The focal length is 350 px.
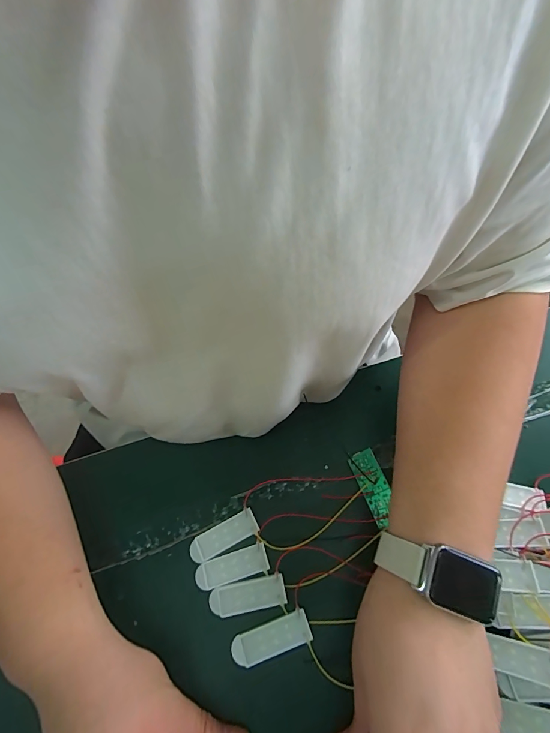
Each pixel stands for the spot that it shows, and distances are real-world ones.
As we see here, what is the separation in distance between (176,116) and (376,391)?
0.29 meters

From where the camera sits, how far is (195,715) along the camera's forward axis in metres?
0.23

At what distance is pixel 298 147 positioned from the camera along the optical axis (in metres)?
0.13

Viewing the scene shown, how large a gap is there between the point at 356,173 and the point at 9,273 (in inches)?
6.10

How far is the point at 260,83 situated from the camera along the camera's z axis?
0.381 ft

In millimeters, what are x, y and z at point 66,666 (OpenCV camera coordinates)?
(-124, 179, 211)

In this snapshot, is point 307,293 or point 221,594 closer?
point 307,293

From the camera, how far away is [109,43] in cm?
10.8

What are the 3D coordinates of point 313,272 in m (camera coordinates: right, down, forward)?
(0.017, -0.042, 0.160)

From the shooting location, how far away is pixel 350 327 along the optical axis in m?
0.19

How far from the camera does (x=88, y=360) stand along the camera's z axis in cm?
21.1

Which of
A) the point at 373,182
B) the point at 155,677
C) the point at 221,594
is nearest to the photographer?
the point at 373,182

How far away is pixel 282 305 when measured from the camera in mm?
173

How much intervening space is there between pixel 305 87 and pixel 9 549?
32.0 cm

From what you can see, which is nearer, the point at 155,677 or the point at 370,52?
the point at 370,52

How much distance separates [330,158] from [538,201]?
12.8 cm

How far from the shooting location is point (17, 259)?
154 millimetres

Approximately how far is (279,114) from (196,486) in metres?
0.28

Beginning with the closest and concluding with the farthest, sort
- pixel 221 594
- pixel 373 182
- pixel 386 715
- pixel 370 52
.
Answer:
pixel 370 52 < pixel 373 182 < pixel 386 715 < pixel 221 594

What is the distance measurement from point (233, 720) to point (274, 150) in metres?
0.33

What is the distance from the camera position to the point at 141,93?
0.385 ft

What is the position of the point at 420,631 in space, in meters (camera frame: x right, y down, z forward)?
(0.078, 0.143, 0.191)

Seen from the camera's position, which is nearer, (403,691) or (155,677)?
(403,691)
